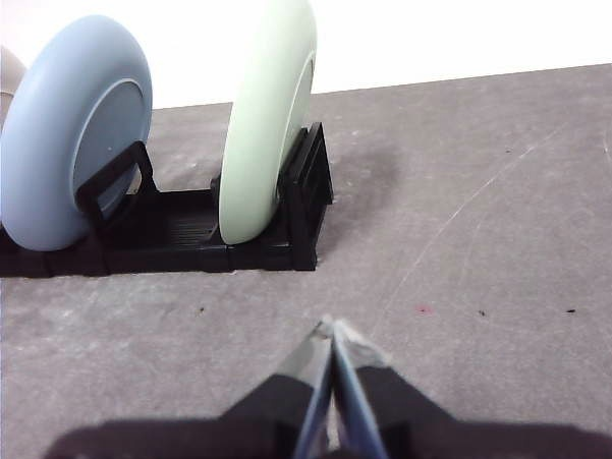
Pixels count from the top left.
Prompt: Give me the depth of the plate at (x=79, y=109).
Response: 31.8 centimeters.

Prompt: What left/right and up/down correction puts the plate at (x=79, y=109) dead ahead of the jaws?
Response: 17.4 centimeters left, then 4.3 centimeters up.

